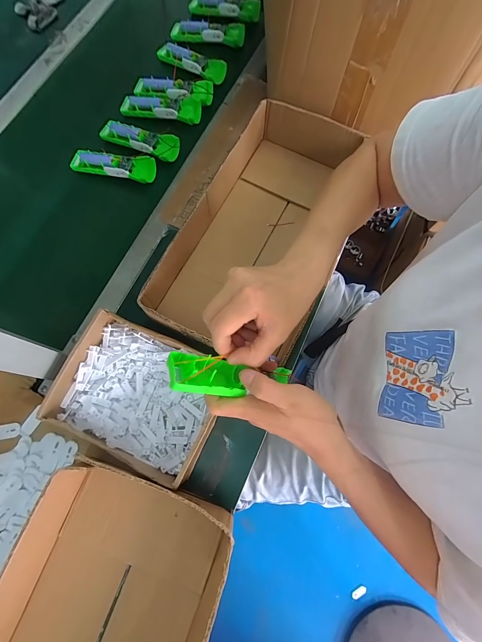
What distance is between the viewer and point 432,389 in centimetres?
24.0

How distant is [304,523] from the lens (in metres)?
1.028

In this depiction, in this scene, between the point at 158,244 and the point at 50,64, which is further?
the point at 50,64

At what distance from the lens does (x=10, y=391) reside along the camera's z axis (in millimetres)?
434

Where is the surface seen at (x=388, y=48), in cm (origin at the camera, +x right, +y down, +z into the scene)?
(21.0, -38.7, 43.8)

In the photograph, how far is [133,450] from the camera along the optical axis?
0.394 metres

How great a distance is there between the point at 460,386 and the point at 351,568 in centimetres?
109.6

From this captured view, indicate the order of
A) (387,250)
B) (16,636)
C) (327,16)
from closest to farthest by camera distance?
(16,636), (327,16), (387,250)

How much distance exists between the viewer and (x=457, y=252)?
25.1 cm

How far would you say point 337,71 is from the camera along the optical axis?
473 millimetres

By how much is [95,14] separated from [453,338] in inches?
36.87

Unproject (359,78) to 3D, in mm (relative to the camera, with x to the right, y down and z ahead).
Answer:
(183, -372, 471)

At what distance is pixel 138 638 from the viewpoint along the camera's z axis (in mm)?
339

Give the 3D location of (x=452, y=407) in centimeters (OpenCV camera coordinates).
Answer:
(16.5, 6.9, 22.6)

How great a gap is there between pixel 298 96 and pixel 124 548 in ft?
2.438

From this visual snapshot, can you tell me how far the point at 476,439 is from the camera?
0.211m

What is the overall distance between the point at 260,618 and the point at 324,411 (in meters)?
1.020

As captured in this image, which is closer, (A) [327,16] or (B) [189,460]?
(B) [189,460]

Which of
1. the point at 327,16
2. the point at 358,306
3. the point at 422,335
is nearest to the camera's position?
the point at 422,335

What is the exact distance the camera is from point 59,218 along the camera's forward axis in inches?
28.91

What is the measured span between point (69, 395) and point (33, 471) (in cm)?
11.3

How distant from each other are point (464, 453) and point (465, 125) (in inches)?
10.96

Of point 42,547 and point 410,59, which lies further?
point 410,59
